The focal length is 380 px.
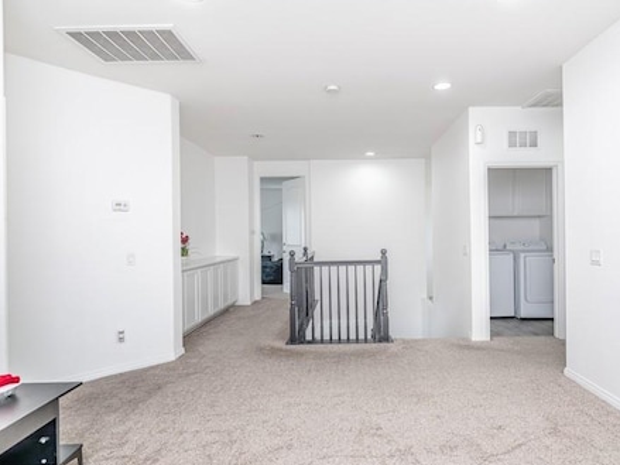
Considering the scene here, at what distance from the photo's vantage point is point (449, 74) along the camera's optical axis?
10.2 ft

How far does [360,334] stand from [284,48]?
5268 millimetres

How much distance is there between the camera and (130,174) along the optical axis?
366 centimetres

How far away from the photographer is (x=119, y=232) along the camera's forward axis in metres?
3.60

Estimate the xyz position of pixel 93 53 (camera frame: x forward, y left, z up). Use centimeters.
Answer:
(298, 154, 130)

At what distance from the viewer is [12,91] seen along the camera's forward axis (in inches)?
123

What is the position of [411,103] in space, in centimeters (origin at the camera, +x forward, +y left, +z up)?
(387, -106, 132)

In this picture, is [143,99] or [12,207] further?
[143,99]

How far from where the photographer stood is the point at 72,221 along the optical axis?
133 inches

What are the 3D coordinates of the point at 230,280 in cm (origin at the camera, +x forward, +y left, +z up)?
(640, 124, -78)

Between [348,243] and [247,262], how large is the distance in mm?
1794

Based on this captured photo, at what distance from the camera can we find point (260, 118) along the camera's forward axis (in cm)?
447

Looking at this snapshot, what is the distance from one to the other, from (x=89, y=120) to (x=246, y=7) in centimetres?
192

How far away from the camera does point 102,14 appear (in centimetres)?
246

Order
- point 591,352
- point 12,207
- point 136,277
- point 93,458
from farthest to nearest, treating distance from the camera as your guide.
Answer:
point 136,277
point 12,207
point 591,352
point 93,458

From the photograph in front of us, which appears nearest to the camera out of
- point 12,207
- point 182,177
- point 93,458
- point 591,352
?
point 93,458

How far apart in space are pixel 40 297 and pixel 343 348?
8.68ft

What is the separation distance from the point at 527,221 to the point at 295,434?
15.8 feet

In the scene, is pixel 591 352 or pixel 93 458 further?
pixel 591 352

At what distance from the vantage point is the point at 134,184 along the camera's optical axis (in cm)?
368

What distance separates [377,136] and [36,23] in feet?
12.3

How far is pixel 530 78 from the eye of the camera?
3.14m

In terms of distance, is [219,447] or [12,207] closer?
[219,447]
